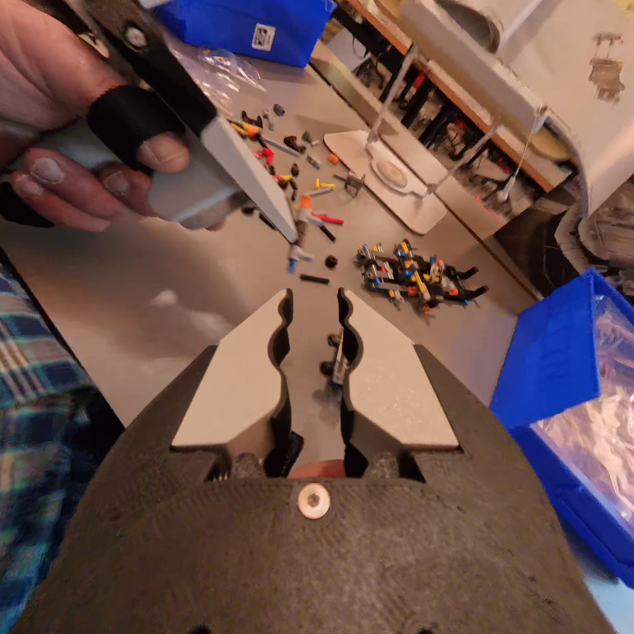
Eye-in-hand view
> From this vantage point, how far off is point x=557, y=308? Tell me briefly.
Looking through the camera, point x=557, y=308 is about 13.4 inches away.
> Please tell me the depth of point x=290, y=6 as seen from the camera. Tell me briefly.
The camera is separated from point x=290, y=6 by 16.4 inches.
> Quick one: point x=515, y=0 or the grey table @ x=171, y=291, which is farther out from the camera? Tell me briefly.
Of the grey table @ x=171, y=291 and point x=515, y=0, the camera is farther from point x=515, y=0.
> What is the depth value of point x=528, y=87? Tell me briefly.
Point x=528, y=87 sits 11.9 inches from the camera.
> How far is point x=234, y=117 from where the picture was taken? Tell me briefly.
Point x=234, y=117 sits 13.4 inches from the camera.
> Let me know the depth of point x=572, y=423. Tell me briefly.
Point x=572, y=423 appears at a camera distance of 10.8 inches.
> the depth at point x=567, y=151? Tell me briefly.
The estimated depth of point x=567, y=151 from the camera is 12.6 inches.
